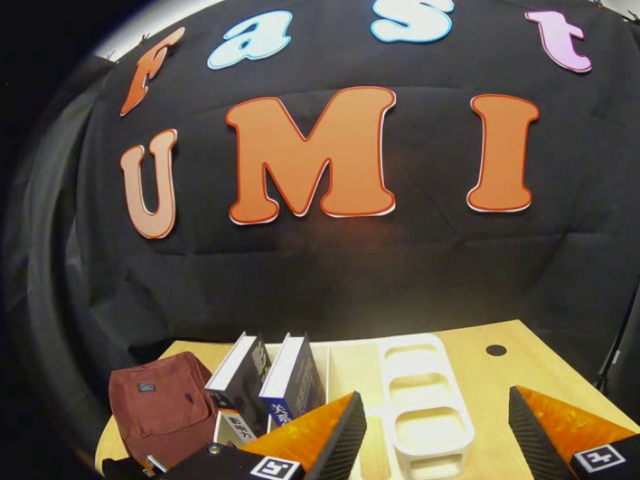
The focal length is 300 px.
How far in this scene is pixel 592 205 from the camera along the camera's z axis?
1.567ft

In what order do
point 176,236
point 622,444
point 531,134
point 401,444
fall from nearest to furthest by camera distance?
point 622,444 → point 401,444 → point 531,134 → point 176,236

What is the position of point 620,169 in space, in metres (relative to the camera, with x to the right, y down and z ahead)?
(0.722, -0.248, 0.418)

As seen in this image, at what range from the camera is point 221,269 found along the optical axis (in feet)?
2.289

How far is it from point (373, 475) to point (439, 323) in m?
0.492

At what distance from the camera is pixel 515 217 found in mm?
538

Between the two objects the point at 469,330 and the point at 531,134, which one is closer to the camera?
the point at 531,134

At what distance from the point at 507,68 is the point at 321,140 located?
0.439 metres

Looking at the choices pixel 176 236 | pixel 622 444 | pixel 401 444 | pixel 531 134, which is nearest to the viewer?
pixel 622 444

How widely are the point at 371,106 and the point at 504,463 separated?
76.2 cm

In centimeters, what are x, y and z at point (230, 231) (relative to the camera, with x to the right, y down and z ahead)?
(-21.3, -2.5, 65.6)

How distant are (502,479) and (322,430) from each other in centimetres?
40.5

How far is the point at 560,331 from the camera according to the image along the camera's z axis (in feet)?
1.950

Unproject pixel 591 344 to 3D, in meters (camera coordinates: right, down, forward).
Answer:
(0.829, 0.376, 0.554)

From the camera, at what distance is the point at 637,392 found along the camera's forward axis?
342 millimetres

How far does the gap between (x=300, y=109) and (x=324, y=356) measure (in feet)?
1.711

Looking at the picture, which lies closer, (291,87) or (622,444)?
(622,444)

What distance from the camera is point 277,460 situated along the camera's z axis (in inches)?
2.85

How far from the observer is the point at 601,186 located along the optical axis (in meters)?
0.453

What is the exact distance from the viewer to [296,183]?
1.939ft

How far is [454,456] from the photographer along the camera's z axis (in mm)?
235

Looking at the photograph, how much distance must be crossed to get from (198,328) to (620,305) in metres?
1.309
